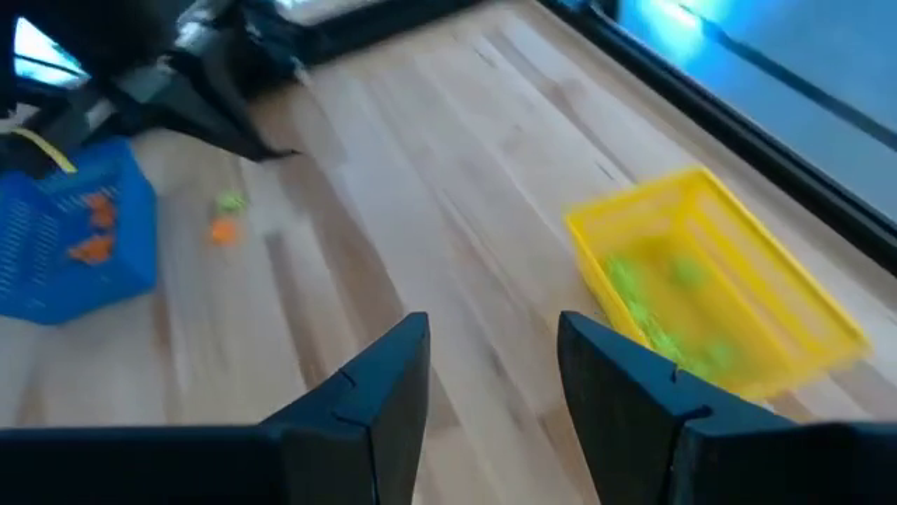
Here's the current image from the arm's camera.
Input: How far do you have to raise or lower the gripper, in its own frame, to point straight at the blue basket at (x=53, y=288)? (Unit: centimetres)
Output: 8.7 cm down
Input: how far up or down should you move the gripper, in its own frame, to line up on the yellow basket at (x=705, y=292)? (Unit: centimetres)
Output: 8.5 cm down
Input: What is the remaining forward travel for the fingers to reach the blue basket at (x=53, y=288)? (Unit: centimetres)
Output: 20.9 cm
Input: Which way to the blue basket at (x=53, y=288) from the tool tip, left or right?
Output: left
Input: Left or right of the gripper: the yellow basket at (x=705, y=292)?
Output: right
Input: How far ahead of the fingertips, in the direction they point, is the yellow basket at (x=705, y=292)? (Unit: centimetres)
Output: 20.0 cm
